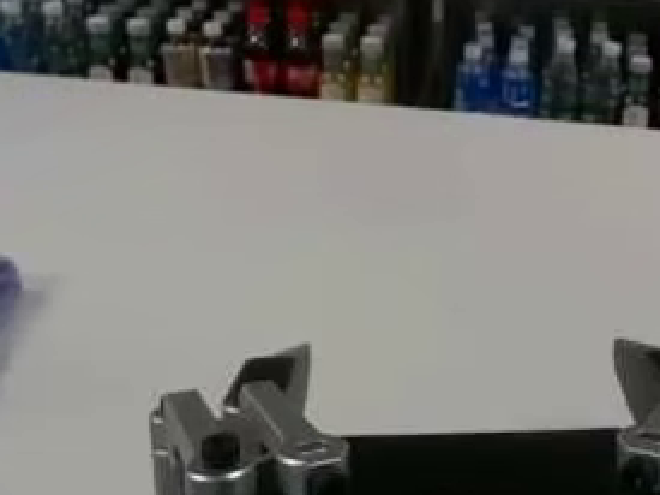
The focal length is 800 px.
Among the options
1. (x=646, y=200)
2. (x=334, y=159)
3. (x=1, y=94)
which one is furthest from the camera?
(x=1, y=94)

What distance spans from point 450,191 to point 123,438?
0.854 feet

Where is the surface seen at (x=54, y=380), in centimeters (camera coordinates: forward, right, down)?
(38.9, -12.1, 6.0)

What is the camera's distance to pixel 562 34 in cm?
140.2

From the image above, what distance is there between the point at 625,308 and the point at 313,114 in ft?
1.00

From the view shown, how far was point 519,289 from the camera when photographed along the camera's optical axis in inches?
16.82

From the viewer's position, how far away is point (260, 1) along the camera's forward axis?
1.51m

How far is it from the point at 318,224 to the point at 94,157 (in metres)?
0.18

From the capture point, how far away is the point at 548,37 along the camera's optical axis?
146.7cm

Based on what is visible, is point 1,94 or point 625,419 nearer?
point 625,419

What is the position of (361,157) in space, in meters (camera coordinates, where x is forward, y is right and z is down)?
(0.564, 0.024, -0.063)

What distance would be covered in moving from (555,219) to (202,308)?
0.22m

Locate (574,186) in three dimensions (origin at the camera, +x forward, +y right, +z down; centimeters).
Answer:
(51.8, 16.5, -4.1)

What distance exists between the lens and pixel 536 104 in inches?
55.88

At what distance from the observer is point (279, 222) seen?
1.629 ft

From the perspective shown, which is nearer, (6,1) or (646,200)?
(646,200)

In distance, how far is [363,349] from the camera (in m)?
0.39

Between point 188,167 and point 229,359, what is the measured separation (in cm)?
20.0

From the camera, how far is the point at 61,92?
667 mm

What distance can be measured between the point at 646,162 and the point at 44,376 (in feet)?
1.33

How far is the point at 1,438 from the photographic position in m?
0.36

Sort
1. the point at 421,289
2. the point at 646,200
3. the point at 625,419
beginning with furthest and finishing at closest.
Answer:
the point at 646,200, the point at 421,289, the point at 625,419

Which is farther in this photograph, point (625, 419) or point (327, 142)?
point (327, 142)
